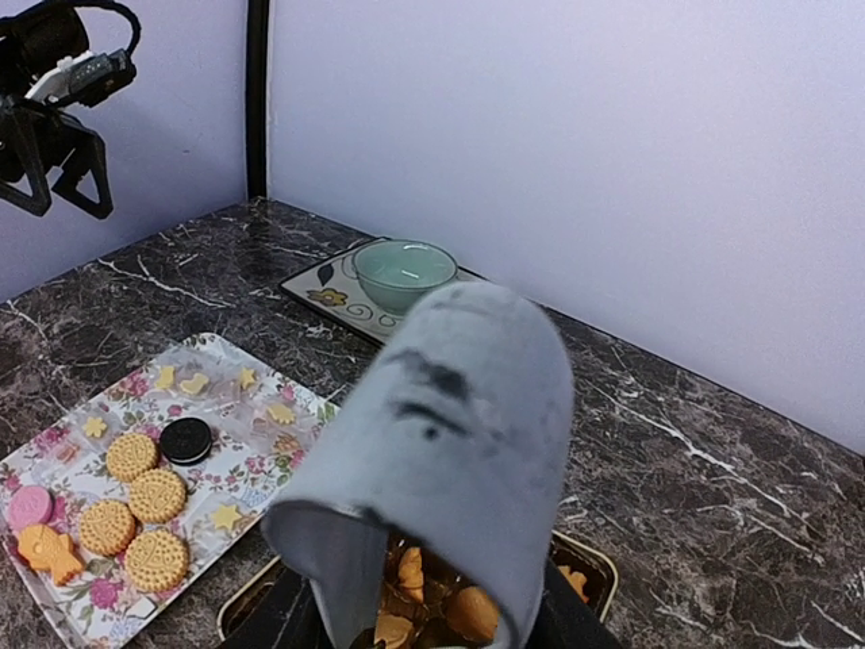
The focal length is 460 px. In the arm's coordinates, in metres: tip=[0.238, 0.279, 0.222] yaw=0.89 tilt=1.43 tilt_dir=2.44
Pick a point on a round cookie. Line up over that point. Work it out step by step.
Round cookie: pixel (157, 555)
Going straight down, the gripper lands at: (421, 560)
Offset right in the image ≈ -0.157 m
Offset up in the image ≈ 0.078 m
Image right, in the arm's axes = (cos(yaw), sin(yaw)) = (cos(0.89), sin(0.89)) = (0.629, 0.777)
Image up, in the arm's axes = (-sin(yaw), cos(yaw)) = (-0.777, 0.629)
Move = offset right * image right + offset up * image up = -0.157 * (0.629, 0.777) + 0.078 * (-0.777, 0.629) = (-0.159, -0.073) m
Target = tip + move = (0.238, 0.279) + (-0.159, -0.073) = (0.079, 0.206) m
Length of the move = sqrt((-0.159)^2 + (-0.073)^2) = 0.175 m
Lined up to begin with (within 0.02 m)? 0.175 >= 0.02, so no
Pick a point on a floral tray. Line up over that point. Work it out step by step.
Floral tray: pixel (97, 611)
Going straight down, the gripper lands at: (421, 560)
Offset right in the image ≈ -0.194 m
Offset up in the image ≈ 0.026 m (measured parallel to the ground, though from here the point appears below the landing spot)
Image right, in the arm's axes = (cos(yaw), sin(yaw)) = (cos(0.89), sin(0.89)) = (0.629, 0.777)
Image up, in the arm's axes = (-sin(yaw), cos(yaw)) = (-0.777, 0.629)
Move = offset right * image right + offset up * image up = -0.194 * (0.629, 0.777) + 0.026 * (-0.777, 0.629) = (-0.142, -0.134) m
Target = tip + move = (0.238, 0.279) + (-0.142, -0.134) = (0.096, 0.145) m
Length of the move = sqrt((-0.142)^2 + (-0.134)^2) = 0.195 m
Lined up to begin with (within 0.02 m)? 0.195 >= 0.02, so no
